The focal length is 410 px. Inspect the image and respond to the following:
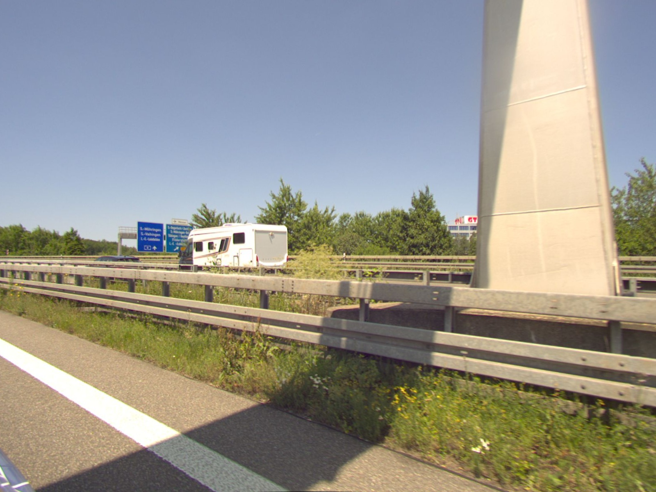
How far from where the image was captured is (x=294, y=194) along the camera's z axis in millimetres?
36609

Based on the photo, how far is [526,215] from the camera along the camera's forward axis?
4.25 m

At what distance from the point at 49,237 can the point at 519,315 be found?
85.1m

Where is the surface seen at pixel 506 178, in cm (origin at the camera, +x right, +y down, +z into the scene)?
(188, -69, 439)

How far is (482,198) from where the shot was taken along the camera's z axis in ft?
14.9

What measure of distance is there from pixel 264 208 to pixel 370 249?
35.8ft

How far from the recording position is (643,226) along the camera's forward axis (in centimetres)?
2090

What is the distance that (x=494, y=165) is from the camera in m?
4.46

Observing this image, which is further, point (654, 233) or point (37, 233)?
point (37, 233)

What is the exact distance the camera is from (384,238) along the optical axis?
4975cm

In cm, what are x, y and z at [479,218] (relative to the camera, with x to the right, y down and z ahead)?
(170, -30, 469)

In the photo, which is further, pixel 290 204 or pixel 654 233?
pixel 290 204

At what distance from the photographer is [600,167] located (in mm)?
3903

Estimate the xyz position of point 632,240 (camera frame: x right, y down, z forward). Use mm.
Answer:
(14823, -280, 20550)

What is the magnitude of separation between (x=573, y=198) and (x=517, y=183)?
53cm

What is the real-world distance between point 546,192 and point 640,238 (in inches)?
804

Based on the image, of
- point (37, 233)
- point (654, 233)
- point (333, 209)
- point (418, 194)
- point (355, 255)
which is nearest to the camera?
point (654, 233)

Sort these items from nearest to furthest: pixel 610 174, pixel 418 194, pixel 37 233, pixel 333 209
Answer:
pixel 610 174 → pixel 418 194 → pixel 333 209 → pixel 37 233

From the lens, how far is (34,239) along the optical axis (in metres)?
77.5

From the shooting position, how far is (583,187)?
3.95 metres

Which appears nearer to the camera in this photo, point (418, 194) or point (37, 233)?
point (418, 194)

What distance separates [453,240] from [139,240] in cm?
5251

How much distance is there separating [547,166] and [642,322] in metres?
1.64
